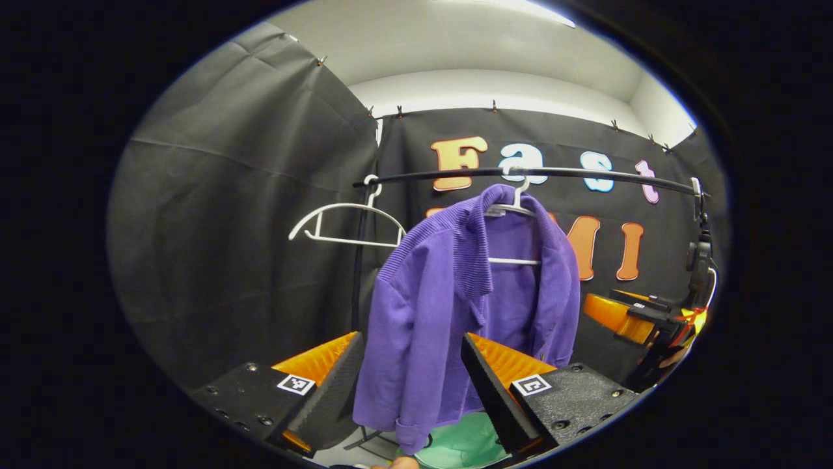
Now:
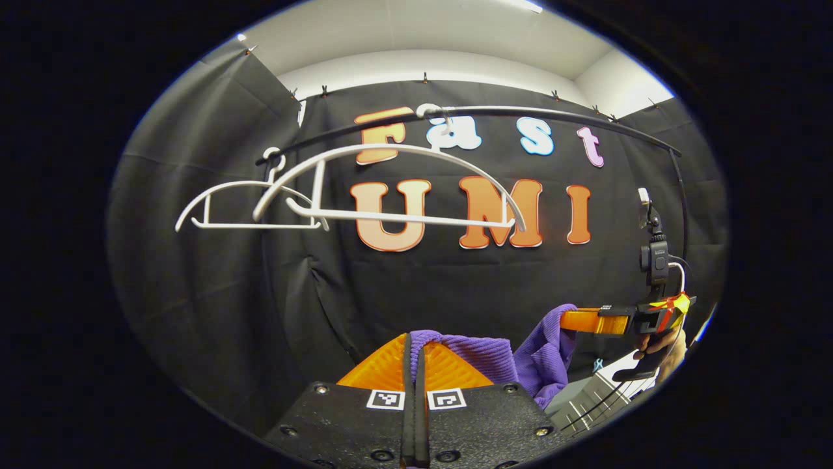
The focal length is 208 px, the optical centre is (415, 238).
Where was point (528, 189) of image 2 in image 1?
[586, 226]
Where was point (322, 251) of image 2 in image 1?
hidden
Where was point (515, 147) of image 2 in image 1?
[578, 183]
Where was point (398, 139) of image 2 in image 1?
[472, 169]
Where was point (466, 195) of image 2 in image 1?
hidden
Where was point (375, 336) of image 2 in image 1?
hidden
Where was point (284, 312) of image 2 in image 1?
[348, 314]
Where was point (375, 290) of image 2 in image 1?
hidden
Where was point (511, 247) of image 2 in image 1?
hidden
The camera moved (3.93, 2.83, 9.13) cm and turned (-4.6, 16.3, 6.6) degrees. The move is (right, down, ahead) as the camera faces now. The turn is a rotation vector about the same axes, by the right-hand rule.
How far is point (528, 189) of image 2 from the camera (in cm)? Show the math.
Match in image 1: (586, 226)
Lens distortion: too large to triangulate
Estimated depth ≈ 73.5 cm
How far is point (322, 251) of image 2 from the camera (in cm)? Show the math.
Match in image 1: hidden, so can't triangulate
Estimated depth ≈ 83.1 cm
